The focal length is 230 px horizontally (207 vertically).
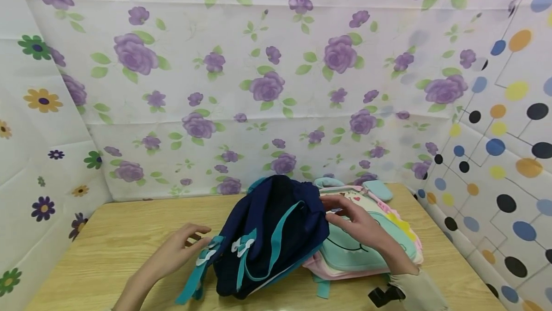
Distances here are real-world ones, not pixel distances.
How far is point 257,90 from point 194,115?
180 millimetres

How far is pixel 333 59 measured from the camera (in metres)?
0.537

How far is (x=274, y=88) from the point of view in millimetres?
569

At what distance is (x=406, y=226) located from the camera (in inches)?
23.05

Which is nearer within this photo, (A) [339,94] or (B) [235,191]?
(A) [339,94]

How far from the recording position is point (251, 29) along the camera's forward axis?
0.483 meters

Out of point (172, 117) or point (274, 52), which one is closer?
point (274, 52)

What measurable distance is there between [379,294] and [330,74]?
1.708 feet

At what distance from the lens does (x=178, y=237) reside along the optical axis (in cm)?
45.2

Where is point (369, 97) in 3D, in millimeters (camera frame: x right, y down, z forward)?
(252, -175, 616)

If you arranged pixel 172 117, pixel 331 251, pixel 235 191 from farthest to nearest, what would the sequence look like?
1. pixel 235 191
2. pixel 172 117
3. pixel 331 251

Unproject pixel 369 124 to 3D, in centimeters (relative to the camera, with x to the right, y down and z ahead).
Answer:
(27.3, -10.1, 66.4)

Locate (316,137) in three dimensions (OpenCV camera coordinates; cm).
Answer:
(11.7, -5.8, 66.0)

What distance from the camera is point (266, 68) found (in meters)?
0.540

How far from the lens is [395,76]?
588mm

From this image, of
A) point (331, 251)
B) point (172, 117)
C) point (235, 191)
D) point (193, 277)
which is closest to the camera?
point (193, 277)

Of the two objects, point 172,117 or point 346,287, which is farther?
point 172,117

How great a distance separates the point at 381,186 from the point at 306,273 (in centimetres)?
40.1

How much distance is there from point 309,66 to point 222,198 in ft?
1.666

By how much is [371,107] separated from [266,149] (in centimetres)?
32.5

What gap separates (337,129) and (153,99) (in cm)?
48.9

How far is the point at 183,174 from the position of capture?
2.271 feet

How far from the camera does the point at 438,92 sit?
593 millimetres
